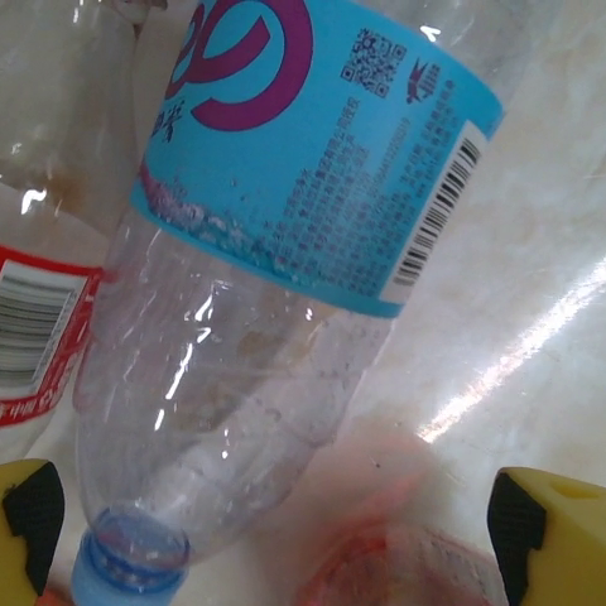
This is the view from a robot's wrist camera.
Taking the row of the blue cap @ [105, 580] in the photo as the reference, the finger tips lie above it.
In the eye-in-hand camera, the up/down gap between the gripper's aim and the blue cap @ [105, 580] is 56mm down.
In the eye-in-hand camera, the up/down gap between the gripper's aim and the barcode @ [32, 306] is 24mm up.
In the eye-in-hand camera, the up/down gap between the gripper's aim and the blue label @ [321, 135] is 61mm up.
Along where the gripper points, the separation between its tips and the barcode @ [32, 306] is 29mm.
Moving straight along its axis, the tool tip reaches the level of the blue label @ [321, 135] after 18mm.
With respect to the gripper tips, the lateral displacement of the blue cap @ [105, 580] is 47mm to the left.
